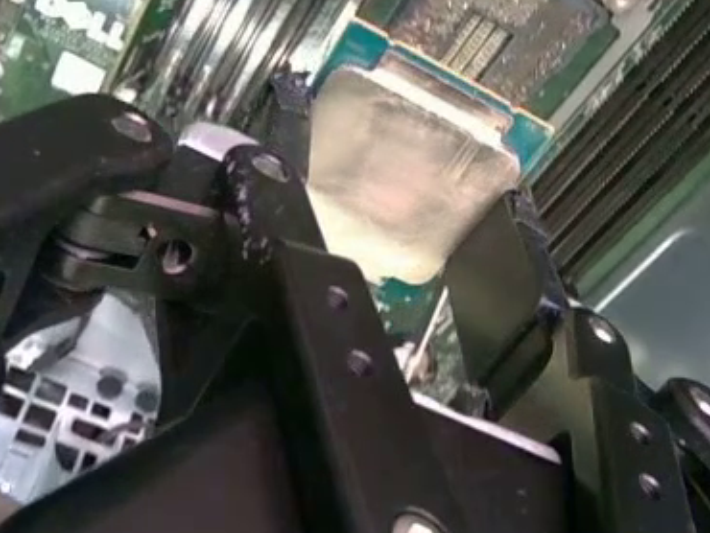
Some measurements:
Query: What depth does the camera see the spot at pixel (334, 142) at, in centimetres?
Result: Its depth is about 14.2 centimetres.
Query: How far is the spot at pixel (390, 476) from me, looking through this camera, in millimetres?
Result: Approximately 68 millimetres.
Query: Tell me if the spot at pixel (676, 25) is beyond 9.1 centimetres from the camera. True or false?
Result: True.
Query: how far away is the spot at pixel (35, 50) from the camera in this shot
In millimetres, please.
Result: 217 millimetres.
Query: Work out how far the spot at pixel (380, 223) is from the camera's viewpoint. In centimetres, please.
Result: Estimated at 15.4 centimetres.
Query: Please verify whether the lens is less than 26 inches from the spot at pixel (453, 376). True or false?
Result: True.
